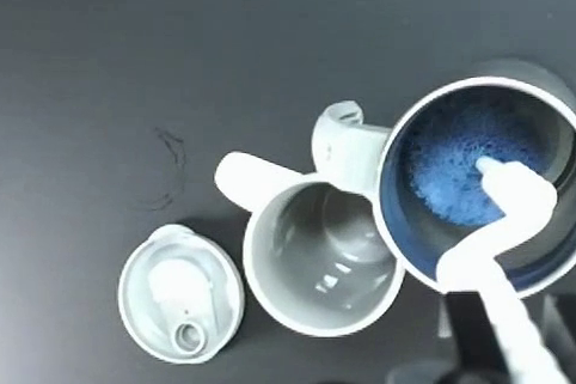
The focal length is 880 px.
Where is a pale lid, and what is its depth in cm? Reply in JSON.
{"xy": [181, 298], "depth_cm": 59.5}
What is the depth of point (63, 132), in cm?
59.9
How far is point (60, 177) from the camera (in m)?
0.607
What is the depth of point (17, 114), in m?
0.603
